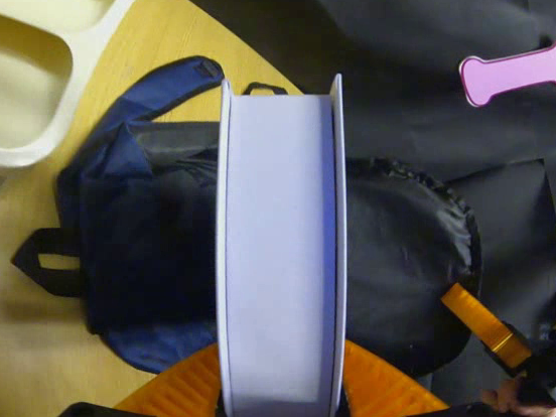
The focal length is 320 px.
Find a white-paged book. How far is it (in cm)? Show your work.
Location: (282, 189)
Endpoints: (217, 284), (344, 284)
Size in the image = 344 - 217 = 127 px
True size: about 3.9 cm
Distance = focal length * true size / size in the image = 320 * 3.9 / 127 = 9.8 cm
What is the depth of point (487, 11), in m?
0.343
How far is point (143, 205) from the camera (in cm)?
28.3
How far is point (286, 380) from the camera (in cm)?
8.9
